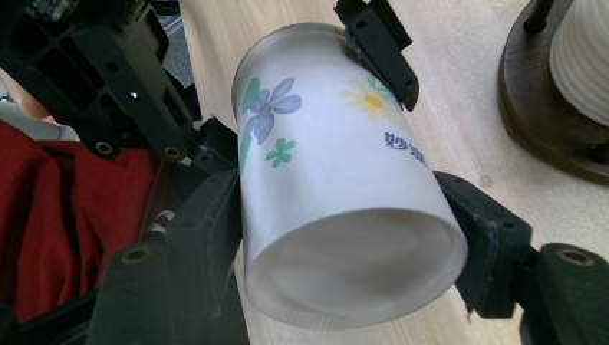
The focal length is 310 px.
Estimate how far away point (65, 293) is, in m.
0.248
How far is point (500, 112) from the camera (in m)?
0.151
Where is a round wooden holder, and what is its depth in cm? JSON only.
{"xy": [549, 125], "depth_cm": 13.3}
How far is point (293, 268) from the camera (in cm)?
6.6
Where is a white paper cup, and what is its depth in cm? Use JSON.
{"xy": [356, 245], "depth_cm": 6.3}
